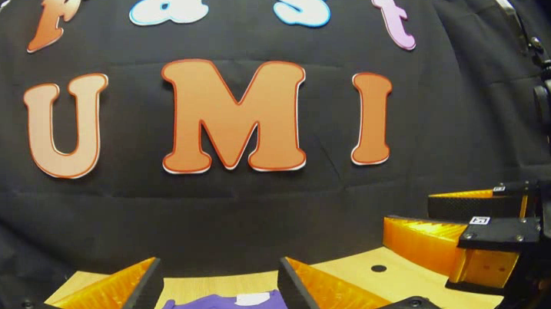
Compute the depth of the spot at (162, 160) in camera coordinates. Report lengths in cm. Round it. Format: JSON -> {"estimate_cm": 55}
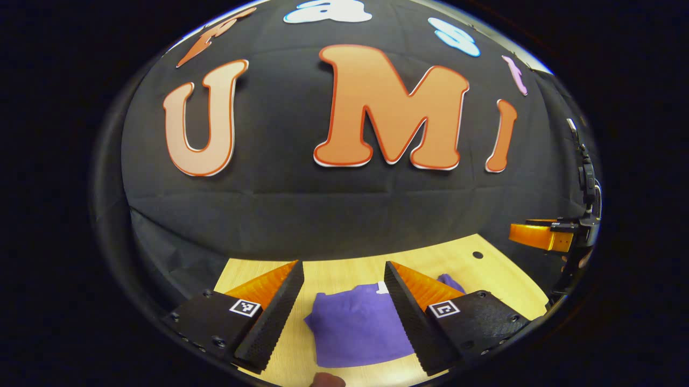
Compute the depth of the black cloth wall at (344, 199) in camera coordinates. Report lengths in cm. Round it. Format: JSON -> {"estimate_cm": 40}
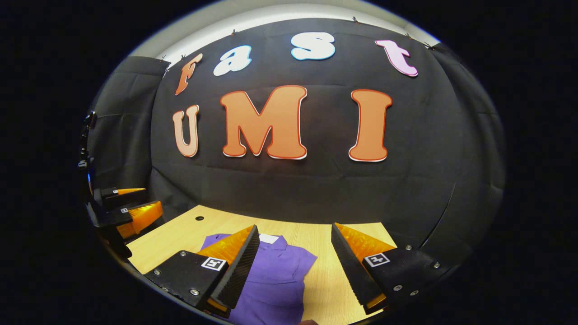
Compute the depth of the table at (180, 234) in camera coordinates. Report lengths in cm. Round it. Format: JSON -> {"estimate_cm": 47}
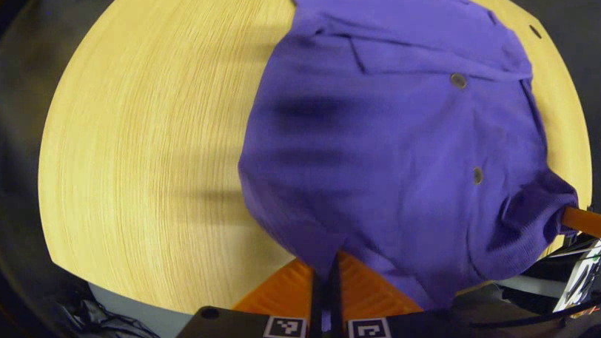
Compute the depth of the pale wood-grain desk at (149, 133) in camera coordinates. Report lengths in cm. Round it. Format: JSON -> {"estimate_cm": 23}
